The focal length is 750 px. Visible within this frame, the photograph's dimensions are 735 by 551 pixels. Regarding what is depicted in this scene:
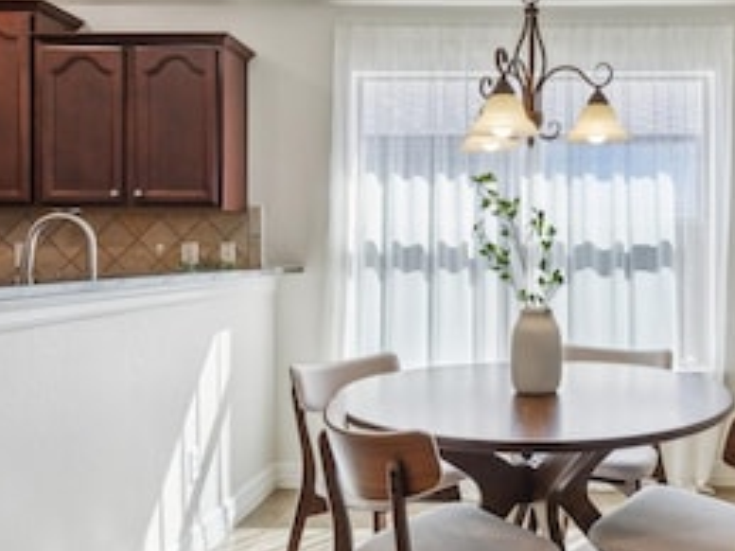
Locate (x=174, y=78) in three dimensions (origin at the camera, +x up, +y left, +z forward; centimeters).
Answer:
(92, 84, 375)

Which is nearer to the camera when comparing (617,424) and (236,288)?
(617,424)

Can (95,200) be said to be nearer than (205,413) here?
No

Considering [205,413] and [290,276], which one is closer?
[205,413]

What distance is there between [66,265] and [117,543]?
1.98 m

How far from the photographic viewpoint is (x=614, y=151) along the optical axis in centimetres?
355

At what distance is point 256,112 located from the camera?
4051 millimetres

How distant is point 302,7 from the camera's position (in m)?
3.98

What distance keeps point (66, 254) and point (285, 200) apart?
43.8 inches

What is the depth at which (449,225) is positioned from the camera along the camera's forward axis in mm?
3770

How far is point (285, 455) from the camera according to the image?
4.03 meters

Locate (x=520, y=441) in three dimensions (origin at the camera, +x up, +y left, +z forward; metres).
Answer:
(-0.35, -0.34, 1.56)

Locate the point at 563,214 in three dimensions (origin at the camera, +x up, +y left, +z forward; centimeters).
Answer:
(31, -100, 362)

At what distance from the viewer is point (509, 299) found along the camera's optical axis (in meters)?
3.72

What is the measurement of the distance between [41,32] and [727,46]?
3271 millimetres

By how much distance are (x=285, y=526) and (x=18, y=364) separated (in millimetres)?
1682

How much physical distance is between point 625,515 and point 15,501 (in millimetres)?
1532

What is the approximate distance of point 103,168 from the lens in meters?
3.81

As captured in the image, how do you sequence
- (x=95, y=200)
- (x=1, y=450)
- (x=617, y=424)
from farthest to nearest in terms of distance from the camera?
(x=95, y=200)
(x=1, y=450)
(x=617, y=424)

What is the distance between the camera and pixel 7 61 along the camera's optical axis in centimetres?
387

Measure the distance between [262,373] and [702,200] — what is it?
2.35m

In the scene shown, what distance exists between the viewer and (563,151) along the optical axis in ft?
11.9

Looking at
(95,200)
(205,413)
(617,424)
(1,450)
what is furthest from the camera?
(95,200)
